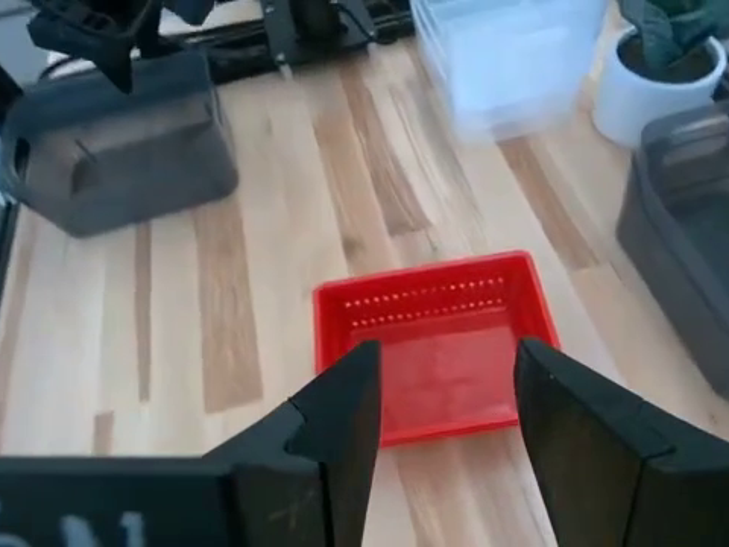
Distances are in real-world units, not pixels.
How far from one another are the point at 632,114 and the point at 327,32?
360 mm

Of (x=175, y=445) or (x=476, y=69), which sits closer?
(x=175, y=445)

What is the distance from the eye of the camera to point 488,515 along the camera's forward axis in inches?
12.75

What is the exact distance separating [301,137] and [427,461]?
364 mm

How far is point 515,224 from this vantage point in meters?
0.441

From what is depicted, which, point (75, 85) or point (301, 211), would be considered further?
point (75, 85)

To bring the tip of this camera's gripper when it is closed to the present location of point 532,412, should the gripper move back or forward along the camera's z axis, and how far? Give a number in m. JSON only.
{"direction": "back", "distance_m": 0.018}

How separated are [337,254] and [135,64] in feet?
1.069

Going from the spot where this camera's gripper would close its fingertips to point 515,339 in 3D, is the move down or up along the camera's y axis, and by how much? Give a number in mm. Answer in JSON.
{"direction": "down", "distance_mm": 31}

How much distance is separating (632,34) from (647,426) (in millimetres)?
478

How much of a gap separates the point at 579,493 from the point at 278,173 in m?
0.487

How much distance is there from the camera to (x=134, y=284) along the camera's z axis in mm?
476

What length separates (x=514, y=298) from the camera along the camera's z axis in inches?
14.26

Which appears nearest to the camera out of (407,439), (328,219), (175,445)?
(407,439)

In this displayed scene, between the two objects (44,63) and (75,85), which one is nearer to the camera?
(75,85)

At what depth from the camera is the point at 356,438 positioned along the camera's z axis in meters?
0.075

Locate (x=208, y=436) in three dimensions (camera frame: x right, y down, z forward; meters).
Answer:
(-0.119, 0.126, 0.386)

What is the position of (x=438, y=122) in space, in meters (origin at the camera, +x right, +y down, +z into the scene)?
(0.080, -0.162, 0.525)

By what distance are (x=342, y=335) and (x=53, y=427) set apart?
250mm

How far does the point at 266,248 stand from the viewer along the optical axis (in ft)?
1.551

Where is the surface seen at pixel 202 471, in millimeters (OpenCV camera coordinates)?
(-11, 14, 35)

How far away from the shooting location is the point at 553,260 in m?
0.415

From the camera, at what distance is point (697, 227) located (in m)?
0.405

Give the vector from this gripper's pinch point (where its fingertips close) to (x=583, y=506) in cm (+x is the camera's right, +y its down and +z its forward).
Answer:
(1.4, 1.6, -3.7)

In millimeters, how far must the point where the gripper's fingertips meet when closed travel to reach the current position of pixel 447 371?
271

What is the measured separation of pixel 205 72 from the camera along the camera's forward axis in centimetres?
56.0

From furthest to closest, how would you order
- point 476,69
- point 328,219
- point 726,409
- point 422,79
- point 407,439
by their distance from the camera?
1. point 422,79
2. point 328,219
3. point 476,69
4. point 726,409
5. point 407,439
